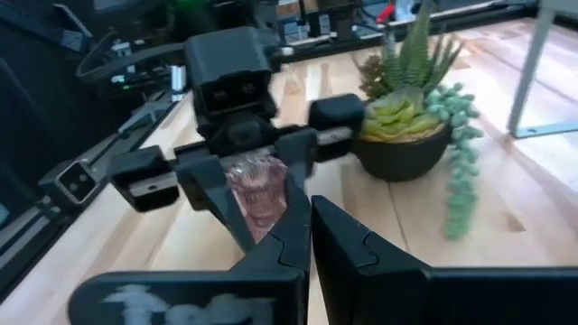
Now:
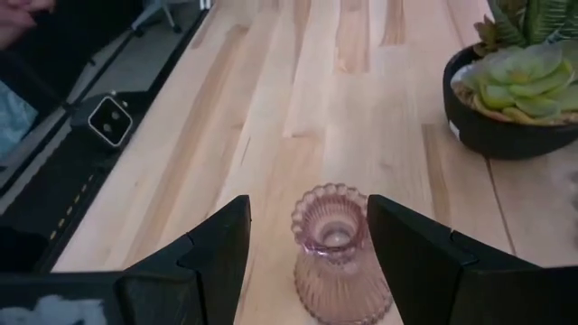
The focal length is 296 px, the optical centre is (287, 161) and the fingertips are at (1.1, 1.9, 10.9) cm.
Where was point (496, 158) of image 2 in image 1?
[394, 181]
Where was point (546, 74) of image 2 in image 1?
[399, 108]
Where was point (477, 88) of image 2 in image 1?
[361, 124]
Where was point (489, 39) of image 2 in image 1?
[372, 96]
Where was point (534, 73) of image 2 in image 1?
[392, 109]
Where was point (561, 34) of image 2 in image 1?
[404, 83]
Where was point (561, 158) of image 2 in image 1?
[439, 175]
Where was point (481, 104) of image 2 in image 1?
[363, 133]
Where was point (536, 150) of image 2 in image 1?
[411, 165]
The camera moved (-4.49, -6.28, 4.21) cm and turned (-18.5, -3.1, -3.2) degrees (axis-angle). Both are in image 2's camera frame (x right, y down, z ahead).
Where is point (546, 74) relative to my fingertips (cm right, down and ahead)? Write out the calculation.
In image 1: (399, 108)
Lens distortion: small
Without the rotation = (399, 108) rotated by (18.5, 3.1, 3.2) degrees = (439, 5)
Parallax in x = 439 - 546 = -107 px
Pixels from centre = 439 - 287 = 152 px
Depth = (focal length · move right - pixels from centre · move ahead) / parallax = (296 · (-4.49) - 152 · 4.21) / (-107) = (-1329.04 - 639.92) / (-107) = -1968.96 / (-107) = 18.4 cm
Right of the camera ≈ 16.4 cm
Down from the camera ≈ -5.5 cm
Offset = (right, down, depth) - fingertips = (16.4, -5.5, 18.4) - (1.1, 1.9, 10.9) = (15.3, -7.4, 7.5) cm
Between the fingers? no
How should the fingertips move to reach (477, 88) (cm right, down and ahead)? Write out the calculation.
In image 1: (361, 124)
Lens distortion: small
Without the rotation = (361, 124) rotated by (18.5, 3.1, 3.2) degrees = (392, 23)
Parallax in x = 392 - 477 = -85 px
Pixels from centre = 392 - 287 = 105 px
Depth = (focal length · move right - pixels from centre · move ahead) / parallax = (296 · (-4.49) - 105 · 4.21) / (-85) = (-1329.04 - 442.05) / (-85) = -1771.09 / (-85) = 20.8 cm
Right of the camera ≈ 13.5 cm
Down from the camera ≈ -5.3 cm
Offset = (right, down, depth) - fingertips = (13.5, -5.3, 20.8) - (1.1, 1.9, 10.9) = (12.4, -7.2, 9.9) cm
Between the fingers? no
